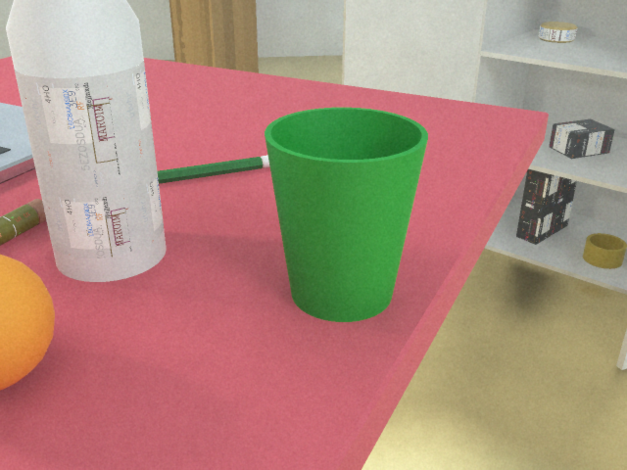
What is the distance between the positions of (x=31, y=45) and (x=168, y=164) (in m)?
0.211

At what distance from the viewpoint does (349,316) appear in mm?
327

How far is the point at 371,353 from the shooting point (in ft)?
1.006

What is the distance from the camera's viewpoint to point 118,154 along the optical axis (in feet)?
1.092

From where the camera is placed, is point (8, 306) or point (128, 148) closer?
point (8, 306)

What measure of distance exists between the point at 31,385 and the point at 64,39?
15.6 cm

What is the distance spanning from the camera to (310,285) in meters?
0.321

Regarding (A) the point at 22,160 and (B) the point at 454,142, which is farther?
(B) the point at 454,142

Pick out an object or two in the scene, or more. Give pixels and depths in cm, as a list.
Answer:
- cup [344, 205]: 28.8 cm

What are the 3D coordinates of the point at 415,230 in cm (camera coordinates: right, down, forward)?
(6.5, -0.3, 41.5)

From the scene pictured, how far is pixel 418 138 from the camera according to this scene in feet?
1.024

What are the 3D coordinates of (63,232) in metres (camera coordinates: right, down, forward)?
(-0.134, -0.001, 0.350)

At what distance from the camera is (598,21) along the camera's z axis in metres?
1.603

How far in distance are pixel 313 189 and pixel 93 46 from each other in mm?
124

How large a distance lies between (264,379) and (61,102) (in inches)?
6.39

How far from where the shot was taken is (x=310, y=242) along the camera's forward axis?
305mm

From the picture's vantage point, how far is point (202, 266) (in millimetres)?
376
